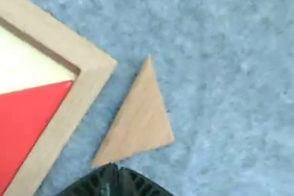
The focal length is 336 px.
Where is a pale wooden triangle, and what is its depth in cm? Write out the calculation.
Pixel: (139, 118)
Edge pixels: (118, 110), (173, 139)
Size in the image = √((173 − 118)² + (139 − 110)²) = 62 px
Physical size ≈ 2.5 cm
Depth = focal length × physical size / size in the image = 336 × 2.5 / 62 = 13.5 cm
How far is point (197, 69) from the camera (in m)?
0.135
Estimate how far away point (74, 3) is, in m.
0.126
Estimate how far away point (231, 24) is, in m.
0.133
